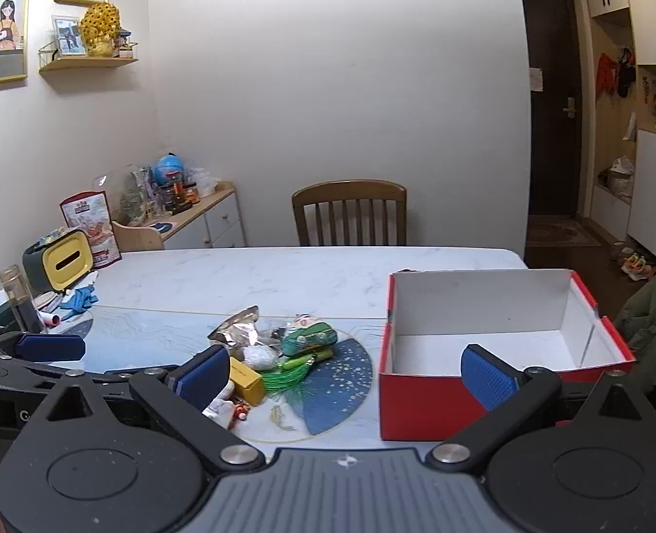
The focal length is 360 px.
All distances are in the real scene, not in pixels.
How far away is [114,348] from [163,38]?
1.420m

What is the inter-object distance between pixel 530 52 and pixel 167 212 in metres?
2.881

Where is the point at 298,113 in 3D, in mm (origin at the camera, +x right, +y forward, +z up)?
(-124, 1366, 617)

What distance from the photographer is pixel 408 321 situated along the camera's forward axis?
526 millimetres

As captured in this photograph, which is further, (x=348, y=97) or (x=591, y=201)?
(x=591, y=201)

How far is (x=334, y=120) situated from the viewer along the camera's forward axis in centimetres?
135.9

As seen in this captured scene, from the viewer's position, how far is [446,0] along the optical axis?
1055mm

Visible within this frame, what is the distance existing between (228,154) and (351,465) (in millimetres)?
1590

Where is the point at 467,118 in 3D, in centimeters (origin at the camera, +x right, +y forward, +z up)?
(54.2, 125.9, 58.1)

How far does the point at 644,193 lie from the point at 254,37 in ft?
8.221

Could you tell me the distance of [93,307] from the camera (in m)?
0.736

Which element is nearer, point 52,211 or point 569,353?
point 569,353

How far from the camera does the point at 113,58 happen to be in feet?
3.234

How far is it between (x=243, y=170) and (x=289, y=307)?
3.394 feet

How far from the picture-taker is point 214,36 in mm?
1261

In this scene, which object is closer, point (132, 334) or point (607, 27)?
point (132, 334)

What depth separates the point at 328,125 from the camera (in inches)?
53.94

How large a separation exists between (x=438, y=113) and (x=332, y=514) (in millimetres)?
1446

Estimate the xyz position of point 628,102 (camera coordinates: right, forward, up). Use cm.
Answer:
(240.7, 192.9, 132.8)

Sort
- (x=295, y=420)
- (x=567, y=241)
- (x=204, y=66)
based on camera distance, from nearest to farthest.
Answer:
1. (x=295, y=420)
2. (x=204, y=66)
3. (x=567, y=241)

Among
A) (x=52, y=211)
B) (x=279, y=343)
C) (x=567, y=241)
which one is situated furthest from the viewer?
(x=567, y=241)

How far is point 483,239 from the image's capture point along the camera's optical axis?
1464 mm

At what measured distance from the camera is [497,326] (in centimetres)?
50.0
